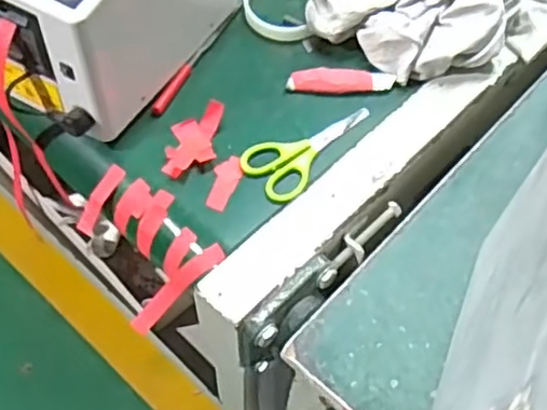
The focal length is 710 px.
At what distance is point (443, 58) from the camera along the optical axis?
2.137ft

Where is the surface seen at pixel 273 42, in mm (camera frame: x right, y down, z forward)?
(2, -160, 702)

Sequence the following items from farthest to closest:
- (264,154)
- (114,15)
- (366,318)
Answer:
(114,15) > (264,154) > (366,318)

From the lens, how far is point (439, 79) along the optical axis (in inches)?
26.70

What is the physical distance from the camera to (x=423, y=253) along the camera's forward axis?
590 mm

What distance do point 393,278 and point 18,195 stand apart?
55.1cm

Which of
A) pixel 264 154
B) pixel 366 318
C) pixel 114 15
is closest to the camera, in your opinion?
pixel 366 318

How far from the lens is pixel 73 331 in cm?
131.8

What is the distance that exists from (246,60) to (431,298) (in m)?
0.293

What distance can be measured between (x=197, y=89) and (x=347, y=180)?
171 mm

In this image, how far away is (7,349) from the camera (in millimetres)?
1313

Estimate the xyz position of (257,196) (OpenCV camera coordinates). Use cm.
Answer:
(-1.2, -0.7, 60.1)

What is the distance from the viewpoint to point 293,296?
562mm

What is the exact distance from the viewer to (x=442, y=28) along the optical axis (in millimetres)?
661

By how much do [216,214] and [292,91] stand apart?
0.496 ft

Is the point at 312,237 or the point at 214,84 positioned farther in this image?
the point at 214,84

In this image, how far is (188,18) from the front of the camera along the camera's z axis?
73.1 centimetres

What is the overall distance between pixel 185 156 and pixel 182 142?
17 mm

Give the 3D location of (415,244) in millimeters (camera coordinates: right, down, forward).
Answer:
(122, 34, 593)

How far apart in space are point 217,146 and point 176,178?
50 mm

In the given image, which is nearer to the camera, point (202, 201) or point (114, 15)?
point (202, 201)

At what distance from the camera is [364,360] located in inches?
21.10

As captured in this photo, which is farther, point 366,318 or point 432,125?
point 432,125
